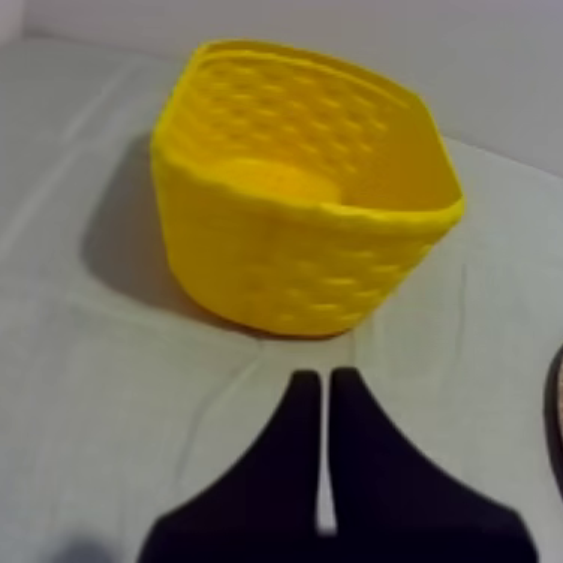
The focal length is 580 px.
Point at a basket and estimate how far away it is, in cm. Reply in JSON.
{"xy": [241, 159], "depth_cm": 52.1}
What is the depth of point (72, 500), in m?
0.265
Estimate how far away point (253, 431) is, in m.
0.329
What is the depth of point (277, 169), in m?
0.532
